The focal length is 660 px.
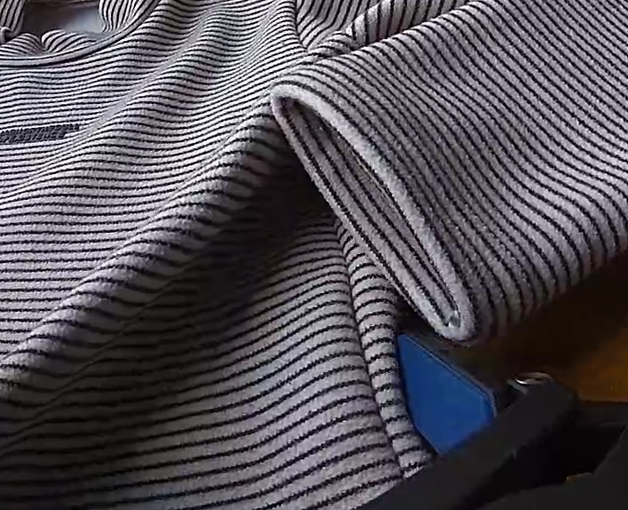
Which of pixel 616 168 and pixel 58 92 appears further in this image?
pixel 58 92

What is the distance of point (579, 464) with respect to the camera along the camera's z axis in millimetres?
90

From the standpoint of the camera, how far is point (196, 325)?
16.0cm

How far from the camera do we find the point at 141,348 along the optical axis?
15.3 centimetres

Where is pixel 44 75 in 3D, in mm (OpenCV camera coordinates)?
(-117, -79, 266)

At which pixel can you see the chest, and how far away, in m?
[14, 136], 0.237 m

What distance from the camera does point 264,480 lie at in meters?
0.136

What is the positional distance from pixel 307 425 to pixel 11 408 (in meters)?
0.063

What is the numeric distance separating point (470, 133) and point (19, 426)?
12.0cm

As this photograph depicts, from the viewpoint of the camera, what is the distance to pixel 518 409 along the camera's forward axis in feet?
0.300

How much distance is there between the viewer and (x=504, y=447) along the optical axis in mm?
81

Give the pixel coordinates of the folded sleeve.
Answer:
[512, 152]

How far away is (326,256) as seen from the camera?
17.0cm

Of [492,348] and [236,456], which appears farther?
[492,348]

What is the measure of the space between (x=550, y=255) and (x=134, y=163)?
0.140 meters

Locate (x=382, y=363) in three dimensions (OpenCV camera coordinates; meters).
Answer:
(0.015, 0.024, 0.144)

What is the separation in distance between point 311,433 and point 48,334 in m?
0.061

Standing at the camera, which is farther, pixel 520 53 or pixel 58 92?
pixel 58 92

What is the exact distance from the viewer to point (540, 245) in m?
0.139
